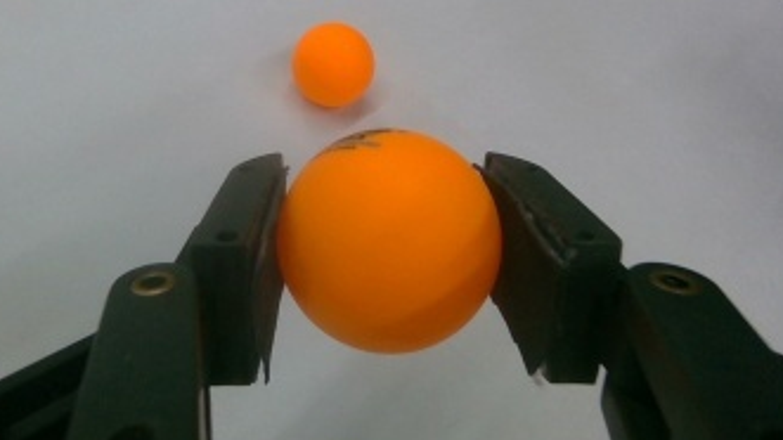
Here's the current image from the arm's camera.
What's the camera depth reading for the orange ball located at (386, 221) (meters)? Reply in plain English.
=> Seen from the camera, the orange ball located at (386, 221) lies at a depth of 0.069 m.
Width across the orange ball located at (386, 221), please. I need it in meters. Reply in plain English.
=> A grasp on the orange ball located at (386, 221) requires a jaw opening of about 0.034 m.
